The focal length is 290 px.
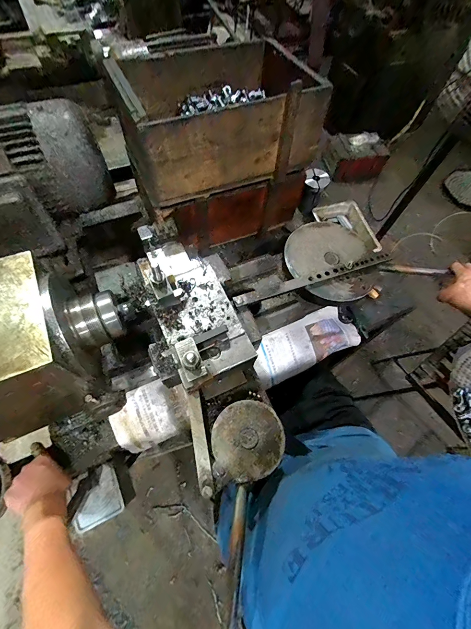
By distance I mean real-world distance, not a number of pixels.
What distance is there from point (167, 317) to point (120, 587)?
3.736ft

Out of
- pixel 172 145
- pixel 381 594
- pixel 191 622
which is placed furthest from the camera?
pixel 191 622

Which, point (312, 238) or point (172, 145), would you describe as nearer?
point (172, 145)

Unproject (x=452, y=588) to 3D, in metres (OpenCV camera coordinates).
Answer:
(0.121, 0.153, 0.160)

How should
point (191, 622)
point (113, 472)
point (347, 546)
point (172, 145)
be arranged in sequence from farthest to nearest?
point (191, 622) → point (113, 472) → point (172, 145) → point (347, 546)

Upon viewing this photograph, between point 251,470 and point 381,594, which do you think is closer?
point 381,594

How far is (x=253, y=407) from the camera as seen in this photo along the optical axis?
408 mm

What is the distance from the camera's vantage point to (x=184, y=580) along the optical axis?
39.46 inches

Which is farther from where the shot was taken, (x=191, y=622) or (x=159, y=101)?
(x=191, y=622)

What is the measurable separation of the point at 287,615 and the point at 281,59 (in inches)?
32.55

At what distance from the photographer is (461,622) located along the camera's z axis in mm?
147

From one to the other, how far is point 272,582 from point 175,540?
103.1 cm

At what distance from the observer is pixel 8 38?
0.858 meters

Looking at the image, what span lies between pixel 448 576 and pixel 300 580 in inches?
4.33

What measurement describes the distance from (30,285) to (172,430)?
37.0 centimetres

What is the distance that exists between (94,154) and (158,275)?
305 millimetres

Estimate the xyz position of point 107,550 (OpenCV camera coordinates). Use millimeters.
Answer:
(-460, 843, 1025)

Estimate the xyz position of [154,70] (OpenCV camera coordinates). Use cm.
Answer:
(-16.2, -48.8, 57.4)

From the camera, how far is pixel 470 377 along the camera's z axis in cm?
71.2

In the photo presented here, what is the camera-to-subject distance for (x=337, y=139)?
6.306 feet

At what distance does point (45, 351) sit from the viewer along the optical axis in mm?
299

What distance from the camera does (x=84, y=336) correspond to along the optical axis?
1.211ft

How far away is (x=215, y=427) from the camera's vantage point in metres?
0.397
